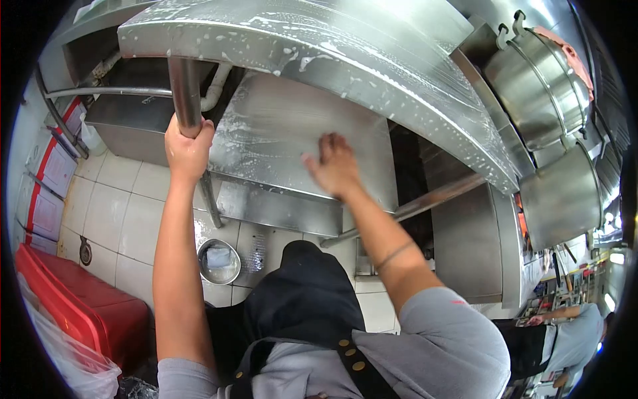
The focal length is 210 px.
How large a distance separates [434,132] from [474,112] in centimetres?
15.9

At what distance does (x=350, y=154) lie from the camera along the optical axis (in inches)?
19.67

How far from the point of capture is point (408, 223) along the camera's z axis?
97.0 cm

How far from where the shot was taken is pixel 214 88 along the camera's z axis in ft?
2.101

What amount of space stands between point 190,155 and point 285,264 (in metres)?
0.467

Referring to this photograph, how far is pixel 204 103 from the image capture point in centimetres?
63.8

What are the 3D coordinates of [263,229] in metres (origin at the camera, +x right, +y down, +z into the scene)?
(-0.279, 0.152, 0.918)

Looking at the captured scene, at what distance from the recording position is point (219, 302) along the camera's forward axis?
0.730m

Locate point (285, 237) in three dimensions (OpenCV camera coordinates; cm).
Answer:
(-16.8, 18.1, 89.9)

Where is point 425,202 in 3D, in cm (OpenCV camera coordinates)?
(24.5, 1.2, 45.1)

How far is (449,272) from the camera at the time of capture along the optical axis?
1.471 ft

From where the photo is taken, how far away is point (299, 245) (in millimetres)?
705

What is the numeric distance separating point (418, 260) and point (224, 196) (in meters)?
0.657

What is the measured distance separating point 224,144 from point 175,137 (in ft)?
0.590

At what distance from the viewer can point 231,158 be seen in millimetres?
405

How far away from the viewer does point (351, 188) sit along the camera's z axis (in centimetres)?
44.3
